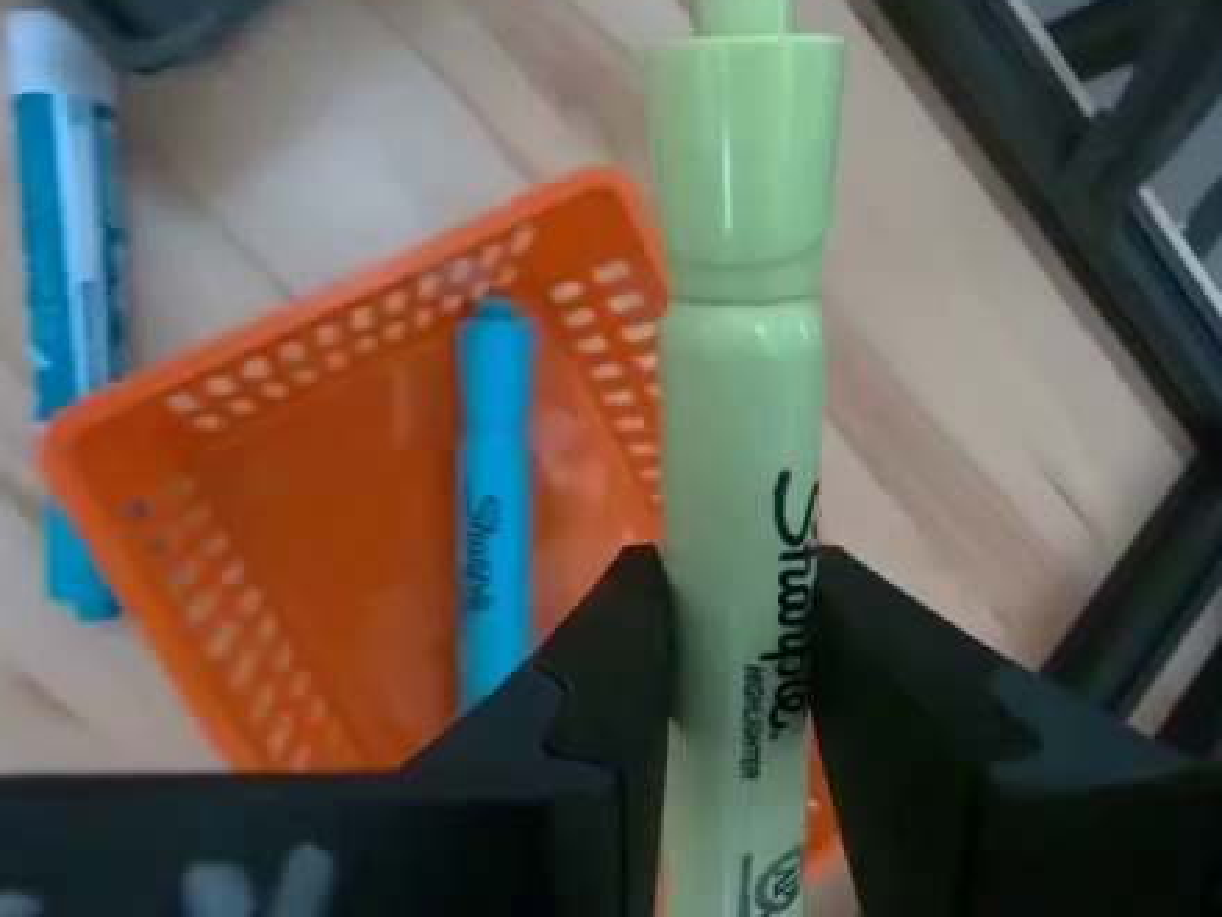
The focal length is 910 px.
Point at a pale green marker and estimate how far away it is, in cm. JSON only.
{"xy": [745, 81], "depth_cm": 7.7}
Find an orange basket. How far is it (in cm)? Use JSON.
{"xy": [251, 471], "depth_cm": 20.3}
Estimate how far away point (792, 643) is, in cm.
9.2
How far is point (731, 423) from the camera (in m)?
0.085
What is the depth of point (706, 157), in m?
0.080
